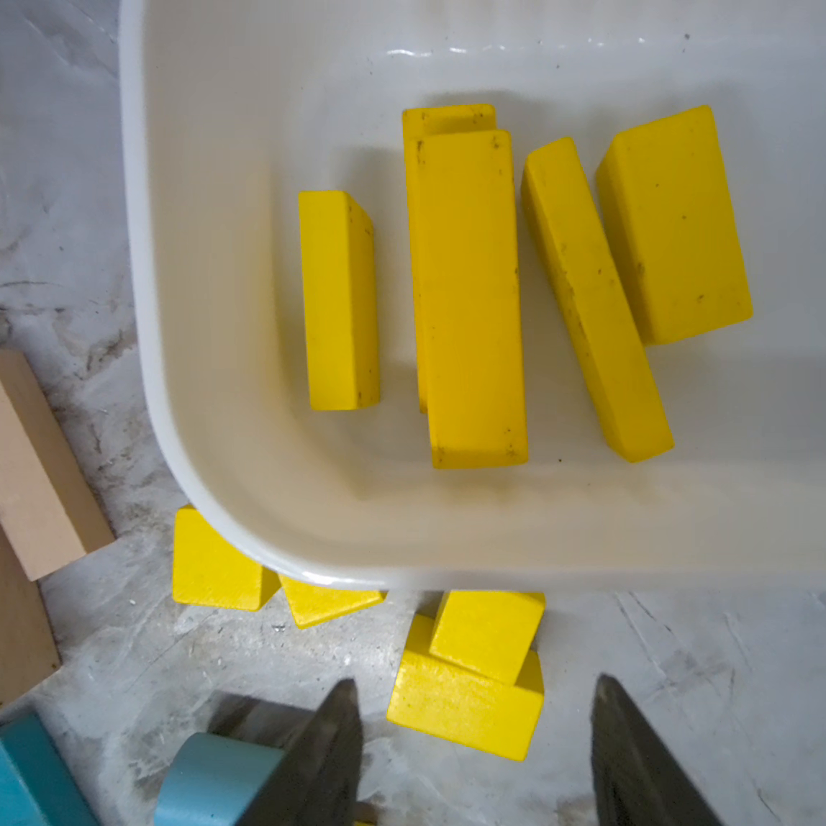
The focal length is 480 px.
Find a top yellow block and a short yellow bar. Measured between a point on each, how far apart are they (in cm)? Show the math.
Top yellow block: at (663, 178), depth ≈ 13.7 cm
Short yellow bar: at (470, 295), depth ≈ 14.0 cm
Offset in the image plane ≈ 6.2 cm
Depth offset = 14.0 − 13.7 = 0.3 cm
Straight-line distance = √(offset in the image plane² + depth offset²) = √(6.2² + 0.3²) = 6.2 cm
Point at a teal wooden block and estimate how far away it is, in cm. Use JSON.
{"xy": [10, 783], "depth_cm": 18.2}
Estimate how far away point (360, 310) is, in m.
0.150
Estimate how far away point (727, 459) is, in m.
0.173
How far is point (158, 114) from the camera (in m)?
0.110
